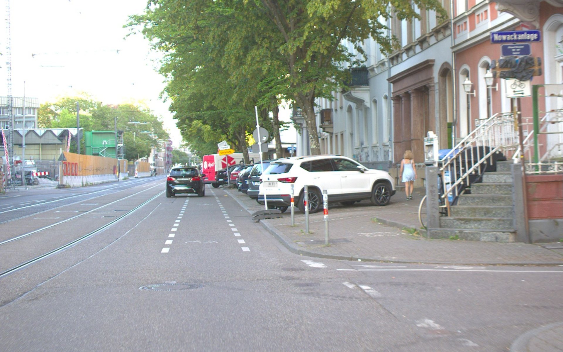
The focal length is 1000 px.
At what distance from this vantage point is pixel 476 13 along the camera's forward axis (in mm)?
30243

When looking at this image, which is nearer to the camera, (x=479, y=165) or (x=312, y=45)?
(x=479, y=165)

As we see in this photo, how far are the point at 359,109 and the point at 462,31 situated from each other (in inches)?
945

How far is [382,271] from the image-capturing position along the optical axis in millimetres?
13503

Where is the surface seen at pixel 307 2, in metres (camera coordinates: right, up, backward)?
(0.84, 5.03, -29.95)

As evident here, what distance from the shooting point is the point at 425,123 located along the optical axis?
38217 millimetres

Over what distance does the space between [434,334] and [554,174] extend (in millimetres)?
8433

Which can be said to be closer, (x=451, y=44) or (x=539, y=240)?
(x=539, y=240)

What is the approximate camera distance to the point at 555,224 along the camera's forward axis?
1627 cm

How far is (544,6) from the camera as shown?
2168cm

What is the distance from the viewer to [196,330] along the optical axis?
8.96 meters

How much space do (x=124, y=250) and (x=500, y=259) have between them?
671 cm

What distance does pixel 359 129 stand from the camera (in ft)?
184

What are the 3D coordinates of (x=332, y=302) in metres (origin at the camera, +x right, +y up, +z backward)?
(0.56, -1.37, -10.61)

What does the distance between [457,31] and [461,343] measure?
84.4 feet

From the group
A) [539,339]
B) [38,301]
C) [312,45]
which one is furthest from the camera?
[312,45]

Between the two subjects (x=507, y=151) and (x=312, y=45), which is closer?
(x=507, y=151)

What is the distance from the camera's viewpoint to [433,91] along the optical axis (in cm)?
3814

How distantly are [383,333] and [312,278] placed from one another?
13.4 feet

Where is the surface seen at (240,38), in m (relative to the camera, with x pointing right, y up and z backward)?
(-1.21, 4.11, -31.08)

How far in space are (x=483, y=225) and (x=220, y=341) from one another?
30.7ft

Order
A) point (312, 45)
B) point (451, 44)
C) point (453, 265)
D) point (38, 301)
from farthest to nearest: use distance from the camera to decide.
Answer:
point (451, 44) → point (312, 45) → point (453, 265) → point (38, 301)

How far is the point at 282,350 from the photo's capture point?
26.4ft
